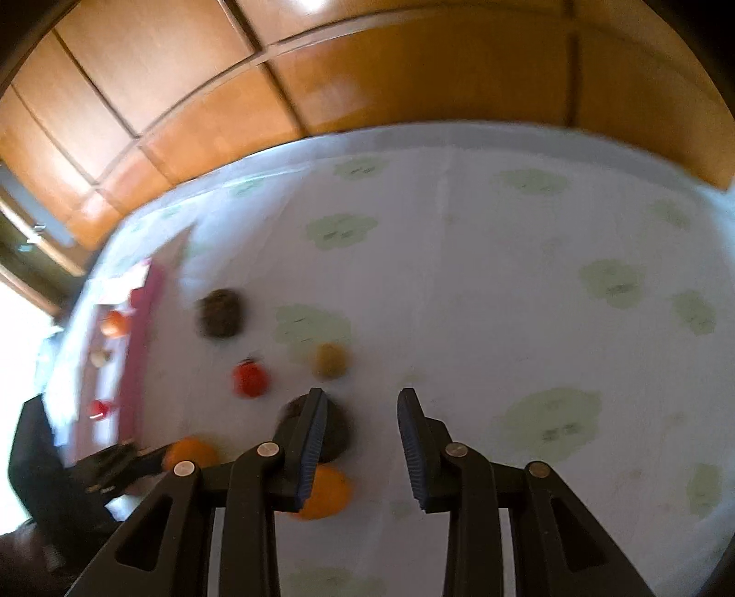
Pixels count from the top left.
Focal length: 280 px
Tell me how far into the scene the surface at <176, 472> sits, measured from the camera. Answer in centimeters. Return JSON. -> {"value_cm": 6.1}
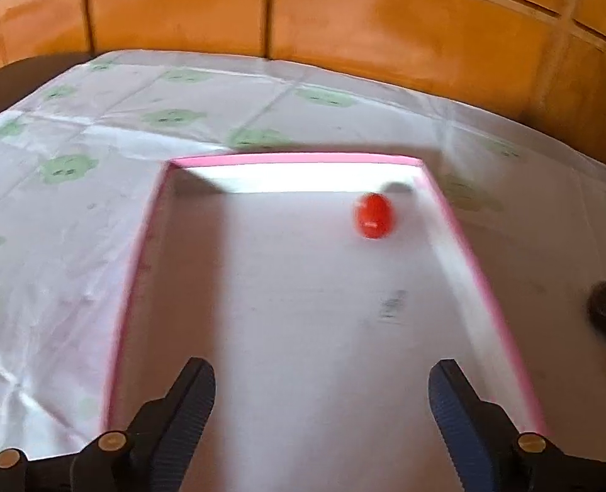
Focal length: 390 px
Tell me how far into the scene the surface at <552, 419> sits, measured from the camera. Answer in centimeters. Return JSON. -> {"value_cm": 16.8}
